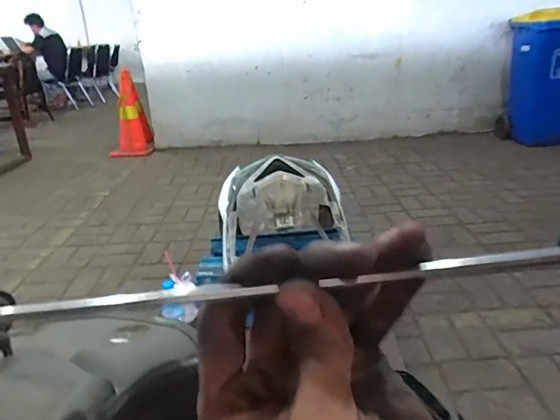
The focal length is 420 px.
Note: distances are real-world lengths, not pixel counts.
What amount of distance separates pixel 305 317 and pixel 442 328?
51.62 inches

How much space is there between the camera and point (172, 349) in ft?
1.561

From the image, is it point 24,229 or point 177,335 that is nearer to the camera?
point 177,335

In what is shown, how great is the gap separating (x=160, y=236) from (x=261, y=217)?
91.6cm

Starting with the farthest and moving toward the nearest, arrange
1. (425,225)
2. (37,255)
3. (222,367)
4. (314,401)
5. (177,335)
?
(425,225) → (37,255) → (177,335) → (222,367) → (314,401)

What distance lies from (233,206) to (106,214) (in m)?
1.185

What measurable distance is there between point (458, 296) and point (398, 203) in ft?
3.054

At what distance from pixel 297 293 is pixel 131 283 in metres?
1.650

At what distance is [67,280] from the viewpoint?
184.2cm

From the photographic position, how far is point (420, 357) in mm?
1270

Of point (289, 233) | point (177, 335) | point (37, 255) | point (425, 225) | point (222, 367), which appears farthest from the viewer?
point (425, 225)

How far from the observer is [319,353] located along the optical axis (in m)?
0.155

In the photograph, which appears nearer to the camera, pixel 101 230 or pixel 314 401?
pixel 314 401

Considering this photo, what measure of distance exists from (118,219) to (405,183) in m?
1.750

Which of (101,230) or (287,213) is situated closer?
(287,213)

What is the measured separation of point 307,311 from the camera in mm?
155

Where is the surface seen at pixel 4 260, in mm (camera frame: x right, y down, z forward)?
(-1165, 212, 1789)

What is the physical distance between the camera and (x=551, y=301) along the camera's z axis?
1.460m

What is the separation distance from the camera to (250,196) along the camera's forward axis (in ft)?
4.523

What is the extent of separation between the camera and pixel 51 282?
71.22 inches

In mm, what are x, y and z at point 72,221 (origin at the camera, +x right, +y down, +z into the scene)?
(-1135, 63, 2310)

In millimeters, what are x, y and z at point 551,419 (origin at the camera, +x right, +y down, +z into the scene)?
(676, 520, 1052)

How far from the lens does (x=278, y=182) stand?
1.412 m
